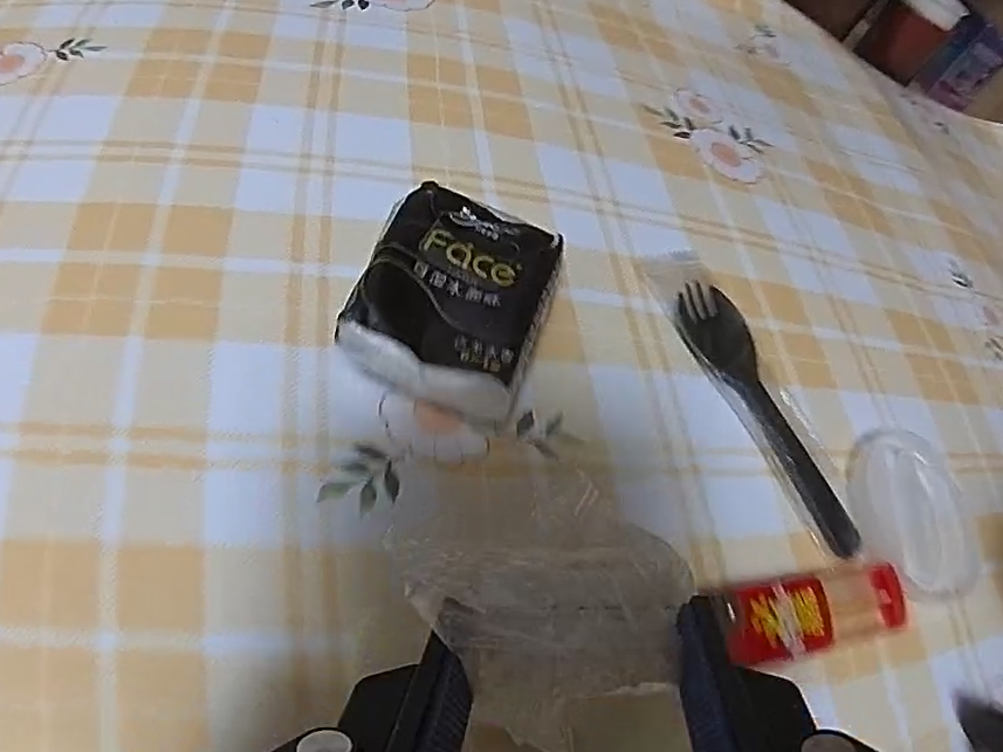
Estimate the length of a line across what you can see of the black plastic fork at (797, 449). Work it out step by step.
Real size ≈ 10.4 cm
Endpoints: (683, 285), (860, 539)
Size in the image = √((860 − 683)² + (539 − 285)²) = 310 px
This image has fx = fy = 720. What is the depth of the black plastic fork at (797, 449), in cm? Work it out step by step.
Depth = focal length × real size / size in the image = 720 × 10.4 / 310 = 24.2 cm
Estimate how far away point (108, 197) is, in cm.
17.2
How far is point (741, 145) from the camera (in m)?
0.326
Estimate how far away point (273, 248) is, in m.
0.187
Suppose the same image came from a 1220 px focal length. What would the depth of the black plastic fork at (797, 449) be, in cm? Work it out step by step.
Depth = focal length × real size / size in the image = 1220 × 10.4 / 310 = 40.9 cm
